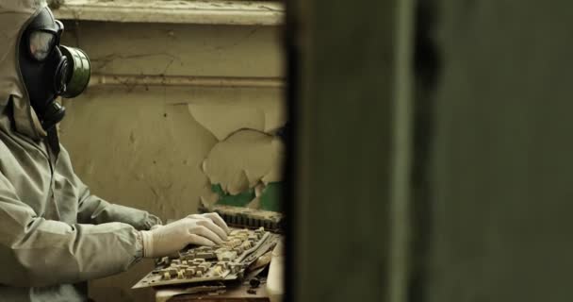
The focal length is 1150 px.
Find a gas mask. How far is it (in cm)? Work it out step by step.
Pixel: (50, 68)
Endpoints: (42, 9), (57, 122)
Size in pixels = sqrt((57 - 42)**2 + (122 - 9)**2) = 114 px
True size ~ 25.2 cm
Distance = focal length * true size / size in pixels = 1150 * 25.2 / 114 = 254.2 cm
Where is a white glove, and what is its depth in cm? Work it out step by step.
Pixel: (184, 234)
Endpoints: (143, 244), (226, 225)
Size in pixels = sqrt((226 - 143)**2 + (244 - 225)**2) = 85 px
True size ~ 18.4 cm
Distance = focal length * true size / size in pixels = 1150 * 18.4 / 85 = 248.9 cm
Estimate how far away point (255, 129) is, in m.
3.19
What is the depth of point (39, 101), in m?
2.56
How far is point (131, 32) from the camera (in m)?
3.10
